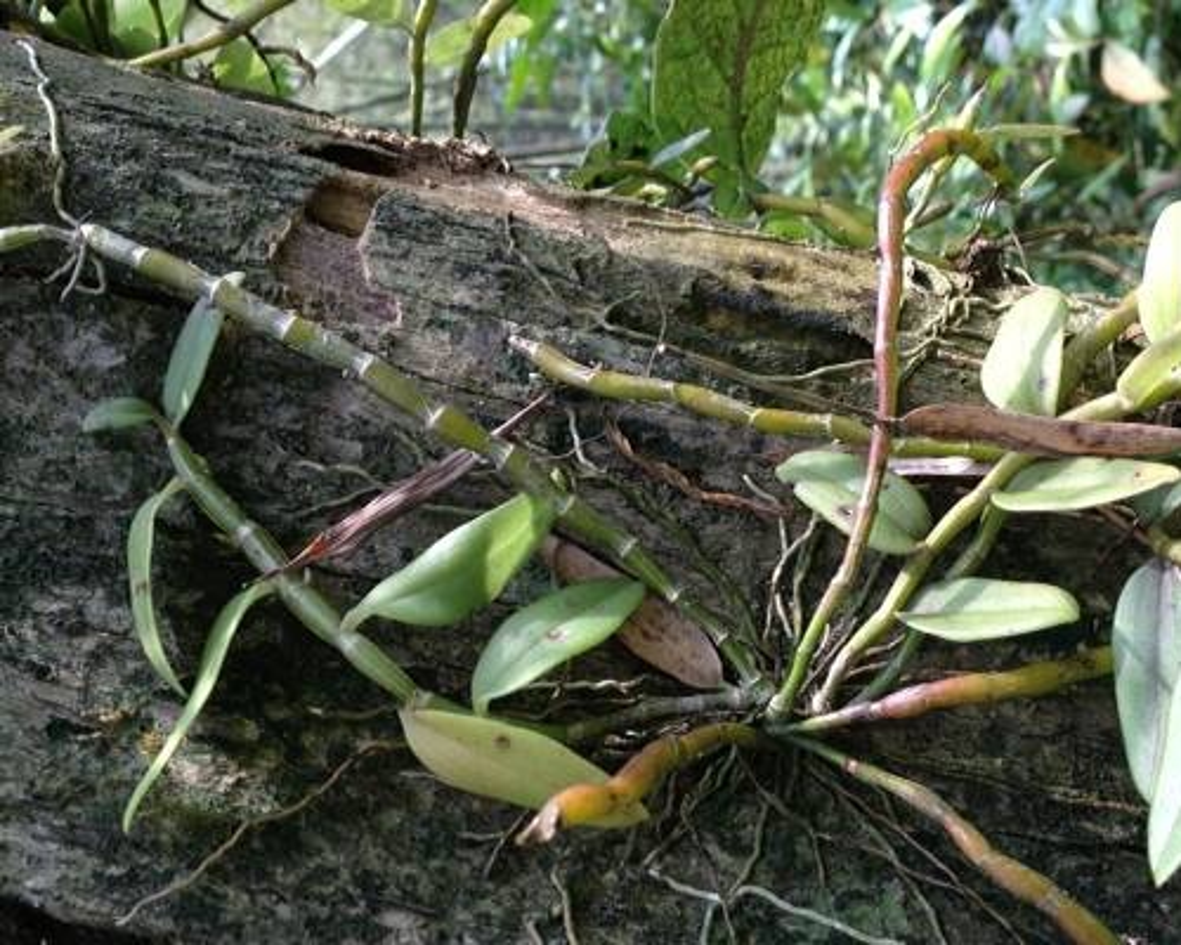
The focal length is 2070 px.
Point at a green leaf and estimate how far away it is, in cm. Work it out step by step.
Position in the image: (199, 688)
Edges: (124, 830), (253, 584)
Size in pixels = sqrt((253 - 124)**2 + (830 - 584)**2) = 278 px
Physical size ~ 8.2 cm
Depth = focal length * physical size / size in pixels = 2070 * 8.2 / 278 = 61.1 cm
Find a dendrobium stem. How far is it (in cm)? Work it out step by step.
Position in the image: (421, 414)
Edges: (86, 225), (757, 669)
Size in pixels = sqrt((757 - 86)**2 + (669 - 225)**2) = 805 px
Physical size ~ 24.3 cm
Depth = focal length * physical size / size in pixels = 2070 * 24.3 / 805 = 62.5 cm
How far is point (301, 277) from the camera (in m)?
0.650
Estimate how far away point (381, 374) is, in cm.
62.4
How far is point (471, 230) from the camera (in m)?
0.659
